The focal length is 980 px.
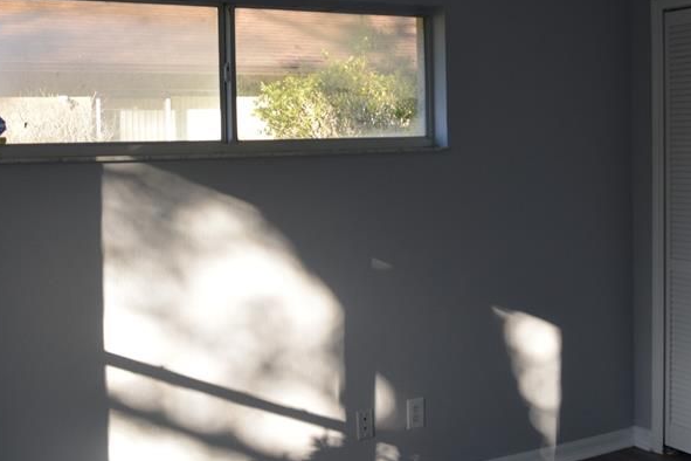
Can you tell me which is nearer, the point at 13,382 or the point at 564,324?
the point at 13,382

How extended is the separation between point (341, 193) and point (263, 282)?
1.50 ft

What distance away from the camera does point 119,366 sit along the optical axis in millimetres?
3391

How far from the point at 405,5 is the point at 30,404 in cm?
202

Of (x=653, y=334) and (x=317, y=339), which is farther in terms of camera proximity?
(x=653, y=334)

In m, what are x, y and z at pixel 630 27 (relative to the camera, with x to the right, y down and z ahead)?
(1.31, -0.93, 4.44)

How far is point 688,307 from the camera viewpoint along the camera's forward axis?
427 centimetres

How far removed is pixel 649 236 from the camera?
4.42m

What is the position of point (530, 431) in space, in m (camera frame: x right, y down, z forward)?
(0.80, 0.87, 4.28)

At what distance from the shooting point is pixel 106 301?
336 cm

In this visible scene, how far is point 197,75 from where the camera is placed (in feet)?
11.7

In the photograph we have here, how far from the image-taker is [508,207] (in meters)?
4.16

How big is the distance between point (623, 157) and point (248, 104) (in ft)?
6.05

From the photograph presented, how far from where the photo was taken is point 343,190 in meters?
3.76

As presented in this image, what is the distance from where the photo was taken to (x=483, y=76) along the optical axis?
4047 millimetres

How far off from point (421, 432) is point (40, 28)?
2.11 m

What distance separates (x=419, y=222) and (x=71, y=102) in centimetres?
141

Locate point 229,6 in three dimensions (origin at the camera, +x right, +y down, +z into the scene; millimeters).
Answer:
(-420, -815, 3577)

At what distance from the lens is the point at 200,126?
3563mm

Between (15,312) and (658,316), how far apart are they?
273 centimetres

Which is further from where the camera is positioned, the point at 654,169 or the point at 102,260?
the point at 654,169
